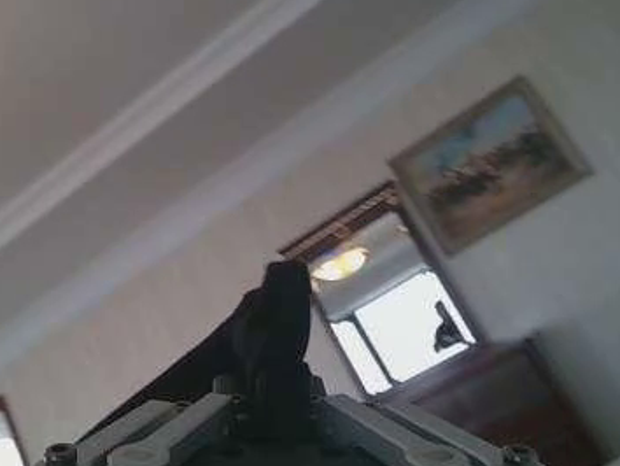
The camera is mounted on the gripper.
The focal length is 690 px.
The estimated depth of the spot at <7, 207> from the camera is 334 centimetres.
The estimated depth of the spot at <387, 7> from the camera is 336 centimetres.
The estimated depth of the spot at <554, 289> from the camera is 351 centimetres.
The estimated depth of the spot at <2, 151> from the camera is 290 centimetres.
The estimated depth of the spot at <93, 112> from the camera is 301 centimetres.
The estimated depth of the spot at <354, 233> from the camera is 383 centimetres.
